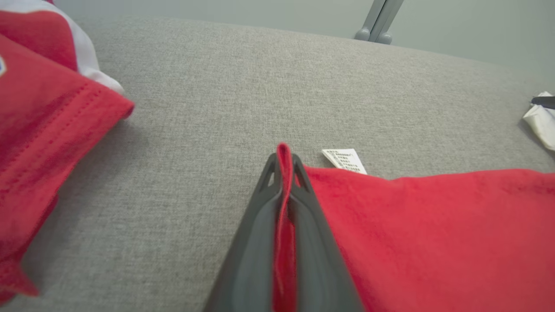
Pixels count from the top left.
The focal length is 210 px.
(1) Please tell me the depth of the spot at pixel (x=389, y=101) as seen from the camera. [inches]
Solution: Approximately 7.0 inches.
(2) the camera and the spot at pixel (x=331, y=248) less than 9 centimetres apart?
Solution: yes
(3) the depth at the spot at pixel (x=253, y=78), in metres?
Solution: About 0.172 metres.
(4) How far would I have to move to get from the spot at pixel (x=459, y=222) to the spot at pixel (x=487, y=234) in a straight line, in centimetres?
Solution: 1.7 centimetres
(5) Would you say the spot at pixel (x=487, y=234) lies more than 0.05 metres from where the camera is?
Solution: yes
